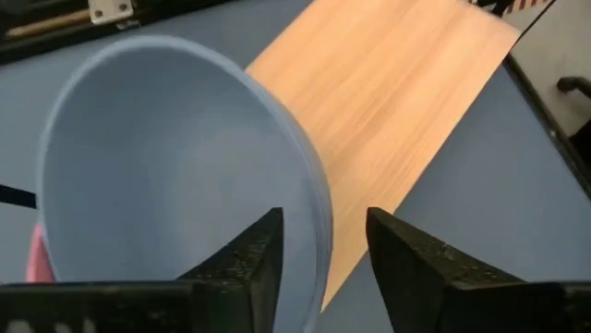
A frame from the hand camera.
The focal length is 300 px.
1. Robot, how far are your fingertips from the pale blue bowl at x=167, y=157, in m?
0.115 meters
